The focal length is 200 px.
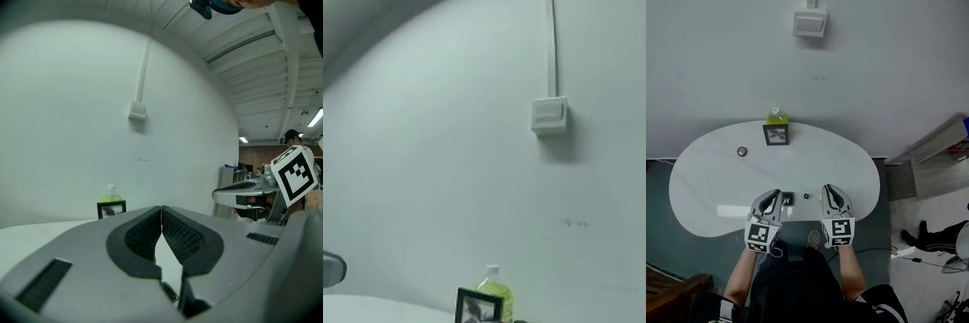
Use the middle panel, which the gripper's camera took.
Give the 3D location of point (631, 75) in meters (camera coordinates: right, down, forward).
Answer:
(0.380, -0.258, 0.475)

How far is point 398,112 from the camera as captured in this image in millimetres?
949

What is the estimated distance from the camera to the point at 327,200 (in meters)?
1.23

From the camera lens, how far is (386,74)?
1.14 metres

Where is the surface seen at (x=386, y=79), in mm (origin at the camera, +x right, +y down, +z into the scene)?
(-538, -471, 1119)

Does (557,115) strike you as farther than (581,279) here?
Yes

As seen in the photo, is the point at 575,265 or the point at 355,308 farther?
the point at 355,308

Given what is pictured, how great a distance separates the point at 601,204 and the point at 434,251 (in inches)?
21.16

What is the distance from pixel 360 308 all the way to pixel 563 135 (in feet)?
2.72

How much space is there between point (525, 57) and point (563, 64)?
0.442 ft

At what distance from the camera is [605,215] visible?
410 mm

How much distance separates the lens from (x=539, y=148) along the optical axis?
544 mm

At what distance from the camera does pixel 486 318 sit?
34.6 cm

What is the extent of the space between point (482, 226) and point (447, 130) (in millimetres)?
364

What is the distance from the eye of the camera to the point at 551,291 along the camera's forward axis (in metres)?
0.41

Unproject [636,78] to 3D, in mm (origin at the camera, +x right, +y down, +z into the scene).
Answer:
(387, -250, 468)

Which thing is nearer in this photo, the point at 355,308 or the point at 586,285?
the point at 586,285

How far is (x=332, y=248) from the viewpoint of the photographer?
42.27 inches

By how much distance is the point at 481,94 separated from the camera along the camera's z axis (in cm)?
70.8

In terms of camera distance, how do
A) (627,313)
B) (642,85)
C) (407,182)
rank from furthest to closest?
(407,182) > (642,85) > (627,313)

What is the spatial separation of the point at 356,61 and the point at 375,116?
0.84 meters

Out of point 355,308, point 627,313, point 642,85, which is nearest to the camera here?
point 627,313

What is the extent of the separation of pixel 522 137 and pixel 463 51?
1.611 ft
